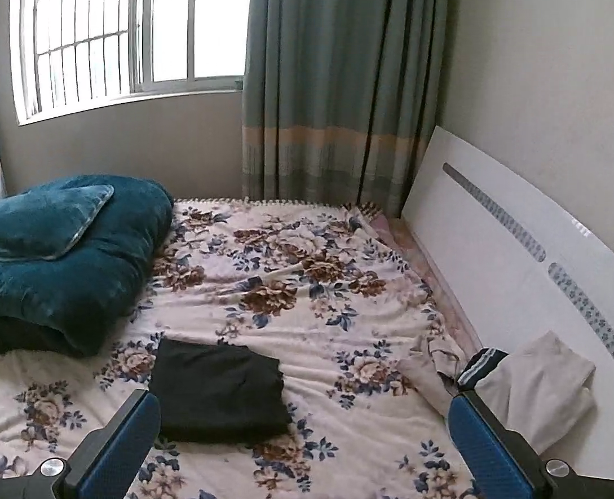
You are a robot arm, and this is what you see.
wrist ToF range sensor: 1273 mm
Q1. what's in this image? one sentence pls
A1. A gripper's two jaws reach over a bed with a floral cover, holding a folded black cloth, a light crumpled garment and a pile of teal bedding, with a curtain and window behind.

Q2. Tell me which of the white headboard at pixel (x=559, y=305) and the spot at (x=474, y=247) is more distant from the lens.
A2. spot at (x=474, y=247)

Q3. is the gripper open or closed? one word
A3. Open

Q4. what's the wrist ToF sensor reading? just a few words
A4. 1273 mm

